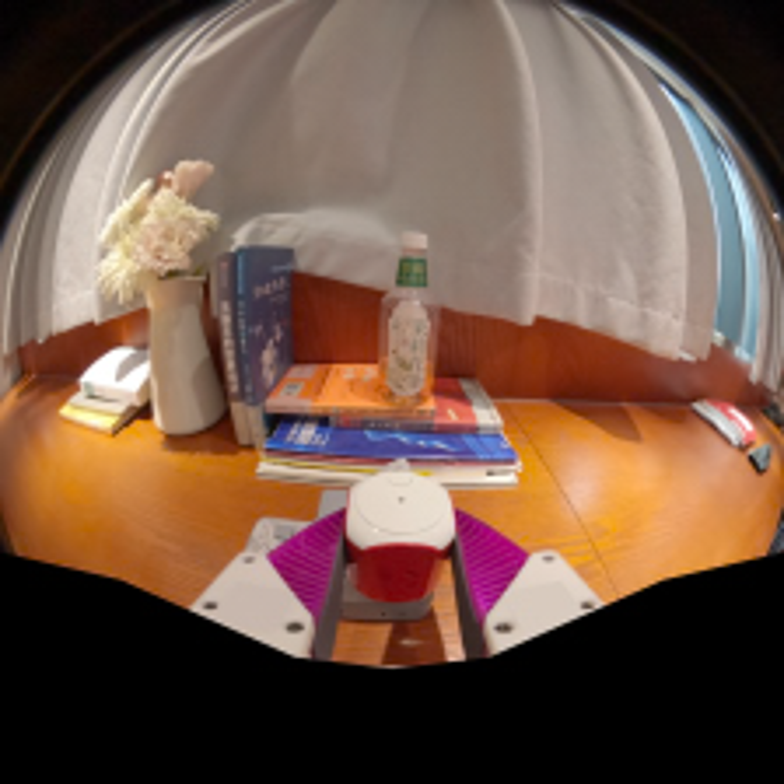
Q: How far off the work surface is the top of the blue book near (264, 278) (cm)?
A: 23
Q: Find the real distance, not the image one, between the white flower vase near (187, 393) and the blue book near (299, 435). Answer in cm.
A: 18
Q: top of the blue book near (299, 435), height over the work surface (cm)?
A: 3
